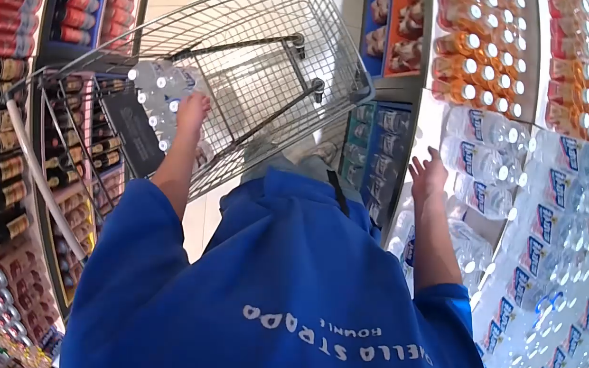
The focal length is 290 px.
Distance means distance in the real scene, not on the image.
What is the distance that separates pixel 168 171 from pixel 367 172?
2.615ft

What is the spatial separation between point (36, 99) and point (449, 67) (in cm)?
114.4

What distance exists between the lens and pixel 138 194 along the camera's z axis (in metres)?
0.328

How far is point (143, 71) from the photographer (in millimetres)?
754

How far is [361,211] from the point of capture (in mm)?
624

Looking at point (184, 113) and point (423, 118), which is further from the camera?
point (423, 118)

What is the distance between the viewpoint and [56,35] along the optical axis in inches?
26.66

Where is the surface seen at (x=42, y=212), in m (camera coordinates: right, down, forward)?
(-0.843, 0.110, 0.712)

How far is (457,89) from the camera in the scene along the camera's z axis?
0.620 meters

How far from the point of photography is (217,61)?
904 mm

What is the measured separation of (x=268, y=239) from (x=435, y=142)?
0.554 m

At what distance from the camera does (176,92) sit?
30.95 inches

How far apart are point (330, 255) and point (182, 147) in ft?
1.046

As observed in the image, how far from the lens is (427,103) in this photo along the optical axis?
0.675 metres

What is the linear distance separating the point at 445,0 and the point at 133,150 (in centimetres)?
95.4

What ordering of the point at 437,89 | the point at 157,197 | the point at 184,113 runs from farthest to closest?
the point at 437,89 > the point at 184,113 > the point at 157,197

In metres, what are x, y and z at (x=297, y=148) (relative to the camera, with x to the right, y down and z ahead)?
(0.018, -0.178, 1.480)

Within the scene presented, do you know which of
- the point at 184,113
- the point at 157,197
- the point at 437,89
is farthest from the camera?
the point at 437,89

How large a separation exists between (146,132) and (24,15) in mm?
556

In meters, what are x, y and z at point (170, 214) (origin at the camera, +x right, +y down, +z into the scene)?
(-0.172, 0.045, 0.383)

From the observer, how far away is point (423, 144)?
2.298 feet
